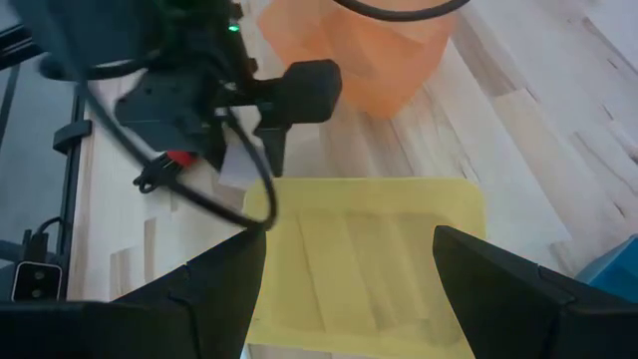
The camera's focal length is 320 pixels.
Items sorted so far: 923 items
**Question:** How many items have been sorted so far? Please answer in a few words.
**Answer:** 923 items

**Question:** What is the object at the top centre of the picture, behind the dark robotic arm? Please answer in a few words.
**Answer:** An orange container.

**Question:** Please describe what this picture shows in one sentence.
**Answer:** The picture shows a wooden surface seen from a gripper's camera, with a translucent yellow item between the black fingers, an orange container, part of a blue object at the right edge, and another dark robotic gripper with a cable at the upper left.

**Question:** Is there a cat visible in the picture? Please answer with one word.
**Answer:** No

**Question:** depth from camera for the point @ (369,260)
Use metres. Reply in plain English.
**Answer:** The depth of the point @ (369,260) is 0.295 m.

